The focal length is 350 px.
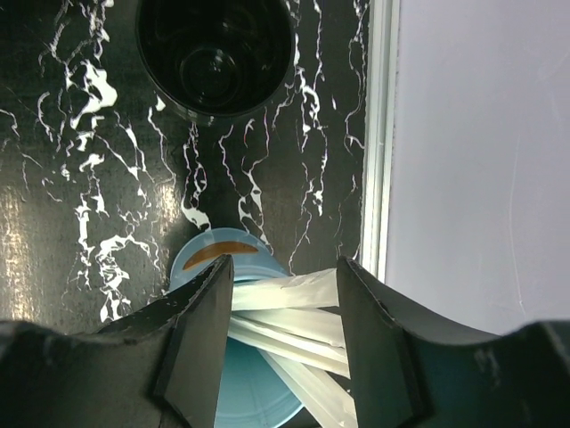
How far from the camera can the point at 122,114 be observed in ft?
1.02

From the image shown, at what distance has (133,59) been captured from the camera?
0.31 m

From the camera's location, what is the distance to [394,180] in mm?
417

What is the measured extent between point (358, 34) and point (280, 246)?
0.23 metres

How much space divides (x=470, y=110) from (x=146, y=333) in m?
0.33

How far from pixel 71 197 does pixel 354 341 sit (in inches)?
11.82

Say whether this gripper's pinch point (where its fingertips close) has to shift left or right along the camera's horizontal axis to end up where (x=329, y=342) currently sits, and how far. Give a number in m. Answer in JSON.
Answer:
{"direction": "right", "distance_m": 0.023}

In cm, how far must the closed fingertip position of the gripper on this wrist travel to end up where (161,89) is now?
11.9

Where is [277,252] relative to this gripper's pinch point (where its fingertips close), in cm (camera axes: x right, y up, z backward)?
(-1.0, -1.8, -22.0)

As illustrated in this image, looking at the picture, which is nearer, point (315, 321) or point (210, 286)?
point (210, 286)

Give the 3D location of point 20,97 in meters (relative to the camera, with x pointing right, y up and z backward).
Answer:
(-0.225, 0.101, -0.290)

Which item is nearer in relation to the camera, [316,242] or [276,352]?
[276,352]

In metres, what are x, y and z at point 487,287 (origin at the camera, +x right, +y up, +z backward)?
(0.173, -0.061, -0.301)

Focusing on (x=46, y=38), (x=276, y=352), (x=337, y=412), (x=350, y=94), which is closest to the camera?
(x=337, y=412)

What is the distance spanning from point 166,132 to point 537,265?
0.33 m

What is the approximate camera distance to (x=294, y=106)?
35.2cm

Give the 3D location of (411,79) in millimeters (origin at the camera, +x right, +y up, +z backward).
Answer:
(136, 151, -381)

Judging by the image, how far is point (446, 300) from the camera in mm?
348

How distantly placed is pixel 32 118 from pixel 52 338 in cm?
33.3

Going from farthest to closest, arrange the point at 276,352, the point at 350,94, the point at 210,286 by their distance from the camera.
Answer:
1. the point at 350,94
2. the point at 276,352
3. the point at 210,286

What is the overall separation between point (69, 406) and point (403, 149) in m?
0.41

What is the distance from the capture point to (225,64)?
11.28 inches

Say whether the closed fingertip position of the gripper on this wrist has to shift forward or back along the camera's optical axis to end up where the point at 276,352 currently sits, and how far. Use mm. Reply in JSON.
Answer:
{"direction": "forward", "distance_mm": 75}

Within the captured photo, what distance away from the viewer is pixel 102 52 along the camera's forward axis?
0.30m

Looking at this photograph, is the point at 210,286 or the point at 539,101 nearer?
the point at 210,286

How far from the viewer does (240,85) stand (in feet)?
0.94

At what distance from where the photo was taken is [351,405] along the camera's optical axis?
0.18 meters
